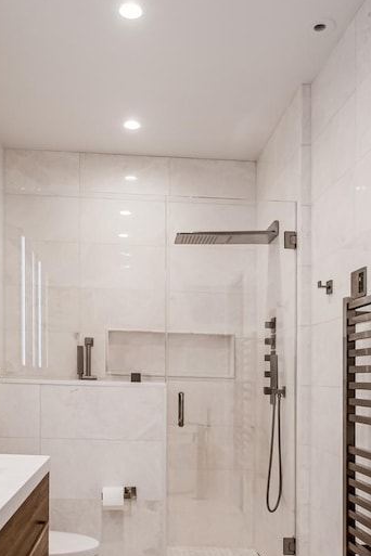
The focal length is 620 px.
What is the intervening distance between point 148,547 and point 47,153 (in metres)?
2.45

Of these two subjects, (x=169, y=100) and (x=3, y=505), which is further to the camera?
(x=169, y=100)

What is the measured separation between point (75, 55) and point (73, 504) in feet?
6.86

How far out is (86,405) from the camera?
9.81ft

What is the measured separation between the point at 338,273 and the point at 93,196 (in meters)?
1.41

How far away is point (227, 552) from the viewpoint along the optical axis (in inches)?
119

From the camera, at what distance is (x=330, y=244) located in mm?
2796

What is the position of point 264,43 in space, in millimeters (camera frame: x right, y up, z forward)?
(333, 990, 2834)

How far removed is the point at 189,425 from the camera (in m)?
3.07

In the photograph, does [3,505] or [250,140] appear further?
[250,140]

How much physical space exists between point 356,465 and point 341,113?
1.46m

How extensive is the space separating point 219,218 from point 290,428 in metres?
1.13

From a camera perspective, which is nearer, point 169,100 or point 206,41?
point 206,41

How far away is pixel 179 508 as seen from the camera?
2.99m

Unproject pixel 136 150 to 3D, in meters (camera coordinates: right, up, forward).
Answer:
(-0.31, 0.78, 3.98)

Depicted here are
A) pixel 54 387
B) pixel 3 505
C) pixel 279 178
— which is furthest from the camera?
pixel 279 178

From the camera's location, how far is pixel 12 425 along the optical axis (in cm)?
295

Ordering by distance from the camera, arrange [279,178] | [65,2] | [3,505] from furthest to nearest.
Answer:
[279,178], [65,2], [3,505]

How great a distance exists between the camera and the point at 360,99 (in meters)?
2.50

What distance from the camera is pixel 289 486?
2988mm

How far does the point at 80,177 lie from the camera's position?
4.01 meters

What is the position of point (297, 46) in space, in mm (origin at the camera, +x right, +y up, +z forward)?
(481, 988, 2861)

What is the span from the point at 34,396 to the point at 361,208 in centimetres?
173
